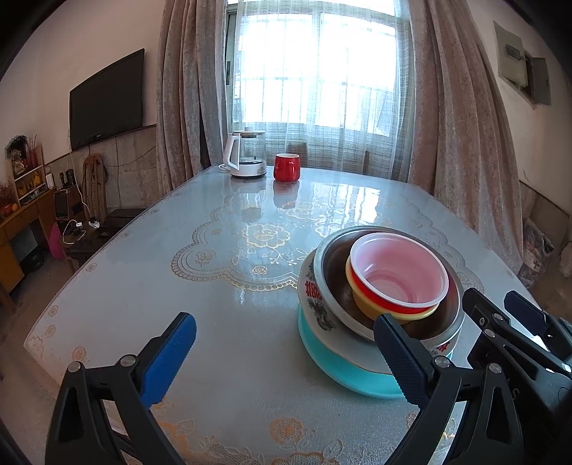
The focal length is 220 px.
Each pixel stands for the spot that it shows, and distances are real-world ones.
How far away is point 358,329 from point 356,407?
0.08 meters

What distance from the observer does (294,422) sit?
0.475 ft

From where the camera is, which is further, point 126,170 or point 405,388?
point 126,170

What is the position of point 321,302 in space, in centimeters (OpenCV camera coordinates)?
(3.4, 4.7, 19.2)

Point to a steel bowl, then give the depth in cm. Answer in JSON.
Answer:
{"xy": [336, 264], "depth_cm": 23.2}

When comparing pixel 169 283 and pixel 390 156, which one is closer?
pixel 169 283

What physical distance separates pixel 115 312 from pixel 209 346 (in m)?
0.15

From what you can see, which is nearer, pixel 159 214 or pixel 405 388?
pixel 405 388

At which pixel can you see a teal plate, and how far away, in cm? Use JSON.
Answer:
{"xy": [343, 368], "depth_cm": 17.6}

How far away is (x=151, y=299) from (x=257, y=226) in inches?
9.71

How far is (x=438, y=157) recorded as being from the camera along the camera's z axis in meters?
0.85

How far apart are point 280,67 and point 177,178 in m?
0.91

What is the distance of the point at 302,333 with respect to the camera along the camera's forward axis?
0.21 m

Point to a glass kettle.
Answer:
[248,155]

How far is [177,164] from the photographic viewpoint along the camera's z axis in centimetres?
115.2

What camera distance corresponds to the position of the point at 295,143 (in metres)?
1.13

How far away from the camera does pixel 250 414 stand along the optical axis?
15.0 centimetres

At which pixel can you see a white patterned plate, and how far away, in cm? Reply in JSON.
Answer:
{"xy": [314, 296], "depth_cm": 20.0}

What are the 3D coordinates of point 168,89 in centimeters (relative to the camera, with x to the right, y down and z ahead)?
(-64.8, -90.3, 86.7)

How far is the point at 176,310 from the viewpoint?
243 millimetres

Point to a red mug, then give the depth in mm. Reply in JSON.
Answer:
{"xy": [286, 167], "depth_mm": 672}

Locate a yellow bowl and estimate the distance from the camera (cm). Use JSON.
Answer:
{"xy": [361, 296], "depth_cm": 18.9}

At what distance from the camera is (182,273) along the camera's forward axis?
303 mm
